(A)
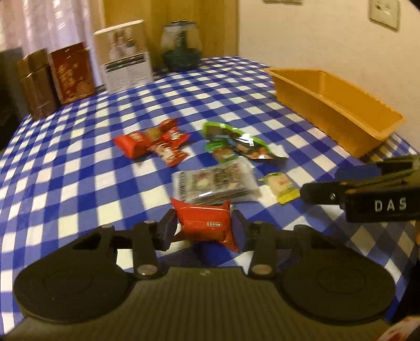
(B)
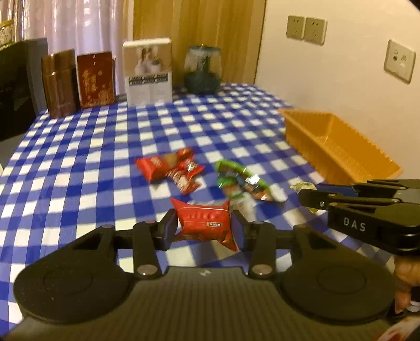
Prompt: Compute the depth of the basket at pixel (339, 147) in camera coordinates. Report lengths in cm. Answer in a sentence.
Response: Relative to the camera, the basket at pixel (339, 147) sits at a depth of 42 cm.

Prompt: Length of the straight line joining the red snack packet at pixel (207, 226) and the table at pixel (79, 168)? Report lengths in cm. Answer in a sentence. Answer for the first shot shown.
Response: Between the red snack packet at pixel (207, 226) and the table at pixel (79, 168), the distance is 22 cm.

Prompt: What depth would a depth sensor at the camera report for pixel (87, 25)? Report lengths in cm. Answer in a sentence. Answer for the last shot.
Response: As far as I can tell, pixel (87, 25) is 90 cm from the camera.

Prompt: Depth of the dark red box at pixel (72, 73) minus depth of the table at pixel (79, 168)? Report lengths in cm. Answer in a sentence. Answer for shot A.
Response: The depth gap between the table at pixel (79, 168) and the farther dark red box at pixel (72, 73) is 15 cm.

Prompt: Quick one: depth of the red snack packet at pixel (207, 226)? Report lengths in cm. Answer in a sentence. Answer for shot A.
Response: The camera depth at the red snack packet at pixel (207, 226) is 14 cm.

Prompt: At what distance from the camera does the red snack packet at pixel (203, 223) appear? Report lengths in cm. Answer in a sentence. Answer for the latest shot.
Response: Relative to the camera, the red snack packet at pixel (203, 223) sits at a depth of 14 cm.

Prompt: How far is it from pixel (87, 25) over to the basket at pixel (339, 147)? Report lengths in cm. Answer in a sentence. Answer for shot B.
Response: The basket at pixel (339, 147) lies at a distance from pixel (87, 25) of about 154 cm.

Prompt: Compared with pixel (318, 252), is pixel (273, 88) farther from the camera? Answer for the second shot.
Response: Yes.

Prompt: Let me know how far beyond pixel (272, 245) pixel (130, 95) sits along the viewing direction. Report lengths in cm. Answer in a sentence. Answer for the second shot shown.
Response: Pixel (130, 95) sits deeper in the scene than pixel (272, 245), by 42 cm.

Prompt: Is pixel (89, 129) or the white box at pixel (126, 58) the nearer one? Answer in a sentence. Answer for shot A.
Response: Between pixel (89, 129) and the white box at pixel (126, 58), the one closer to the camera is pixel (89, 129).

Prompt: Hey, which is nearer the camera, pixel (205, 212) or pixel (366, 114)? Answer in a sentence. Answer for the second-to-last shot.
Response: Of pixel (205, 212) and pixel (366, 114), the shallower in depth is pixel (205, 212).

